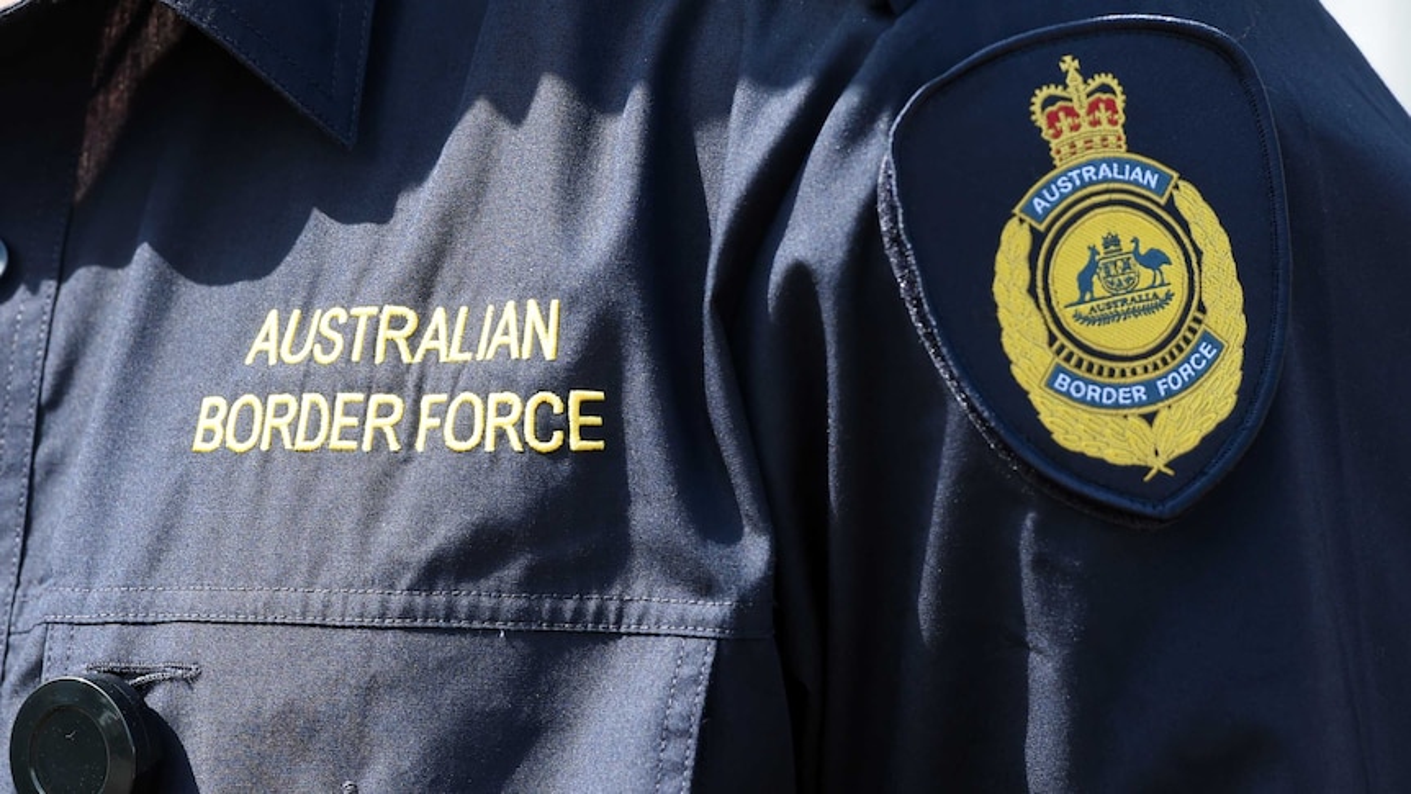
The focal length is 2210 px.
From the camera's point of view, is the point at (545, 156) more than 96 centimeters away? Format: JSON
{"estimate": false}
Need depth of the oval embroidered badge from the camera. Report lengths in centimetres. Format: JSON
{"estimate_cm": 45.6}
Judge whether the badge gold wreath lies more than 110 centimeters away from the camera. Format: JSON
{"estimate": false}
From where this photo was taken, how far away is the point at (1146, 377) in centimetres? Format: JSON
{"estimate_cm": 45.5}
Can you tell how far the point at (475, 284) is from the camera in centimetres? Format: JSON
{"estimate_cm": 49.3}
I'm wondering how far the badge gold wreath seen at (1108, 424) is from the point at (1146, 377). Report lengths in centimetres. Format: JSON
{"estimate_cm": 1.3}
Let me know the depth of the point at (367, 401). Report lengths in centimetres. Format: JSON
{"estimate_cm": 49.5}
